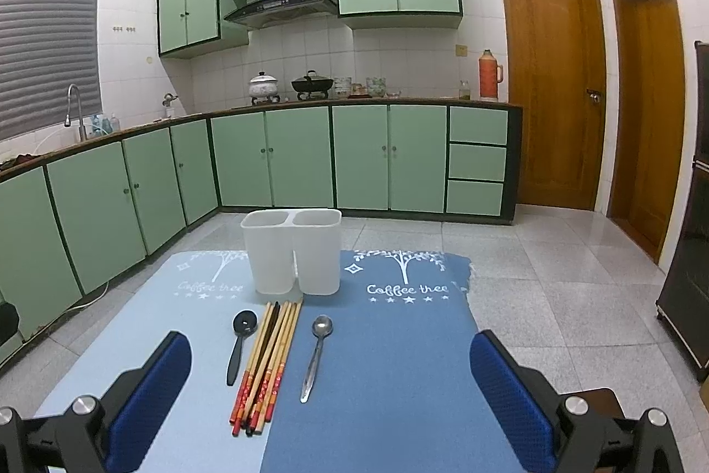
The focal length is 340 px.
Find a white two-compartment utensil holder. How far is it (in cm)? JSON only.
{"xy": [276, 235], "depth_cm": 49.5}
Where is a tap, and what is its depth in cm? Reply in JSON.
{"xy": [71, 87], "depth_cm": 135.0}
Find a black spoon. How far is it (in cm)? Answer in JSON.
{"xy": [245, 322], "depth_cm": 46.5}
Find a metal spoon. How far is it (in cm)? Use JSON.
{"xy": [322, 327], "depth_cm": 45.3}
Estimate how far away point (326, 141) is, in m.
2.112
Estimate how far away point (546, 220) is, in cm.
205.9
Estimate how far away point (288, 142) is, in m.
2.188
